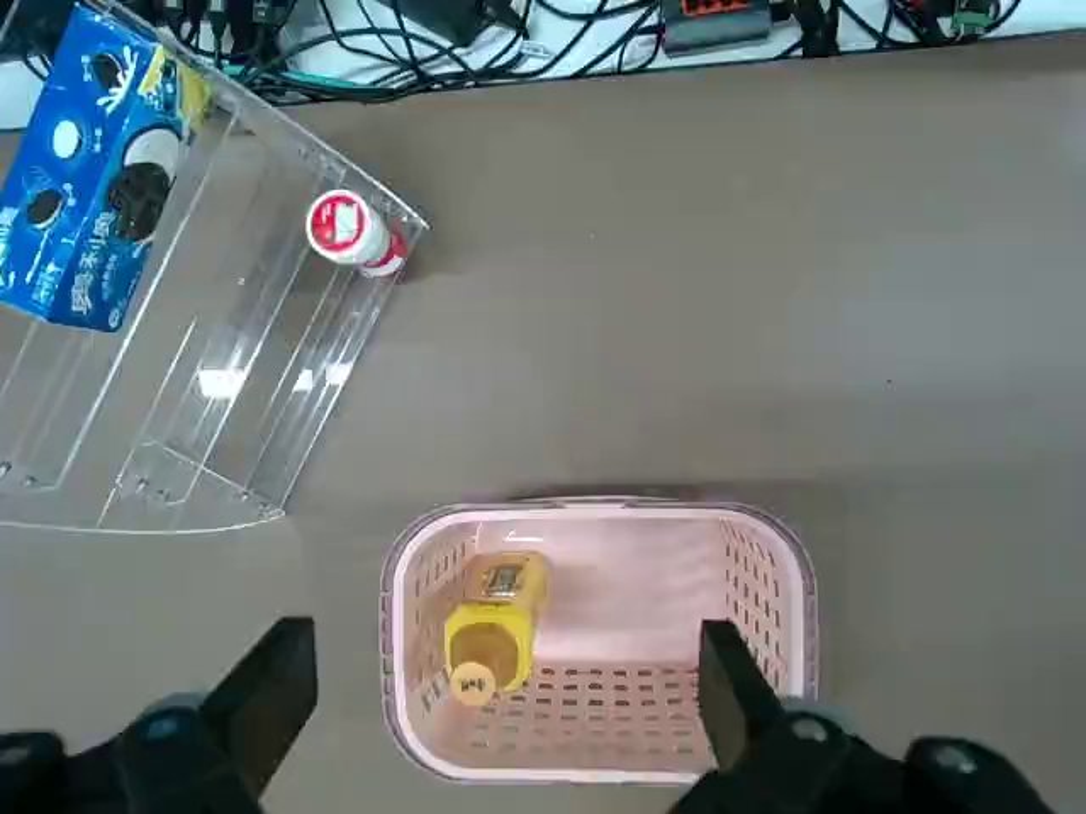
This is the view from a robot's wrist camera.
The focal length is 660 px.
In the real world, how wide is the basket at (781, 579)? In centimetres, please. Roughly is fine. 19
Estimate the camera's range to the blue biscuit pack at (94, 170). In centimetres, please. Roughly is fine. 38
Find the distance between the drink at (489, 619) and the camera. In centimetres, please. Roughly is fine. 45
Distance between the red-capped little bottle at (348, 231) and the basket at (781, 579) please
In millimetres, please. 410
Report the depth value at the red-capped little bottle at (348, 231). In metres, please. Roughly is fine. 0.51
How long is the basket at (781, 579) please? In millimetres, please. 299
